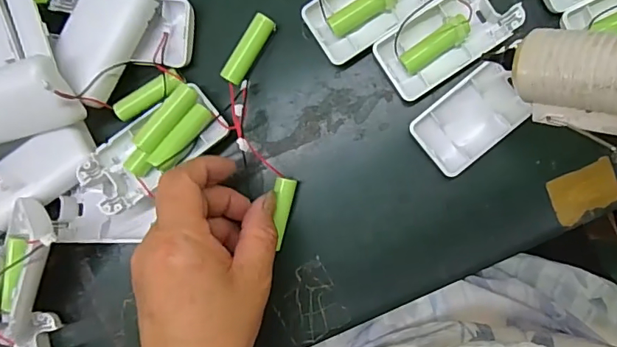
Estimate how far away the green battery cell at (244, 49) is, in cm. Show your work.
Endpoints: (268, 17), (227, 82)
Actual size ≈ 5.1 cm
Size in the image = √((268 - 227)² + (82 - 17)²) = 77 px
Focal length ≈ 470 px
Depth = focal length × actual size / size in the image = 470 × 5.1 / 77 = 31.1 cm
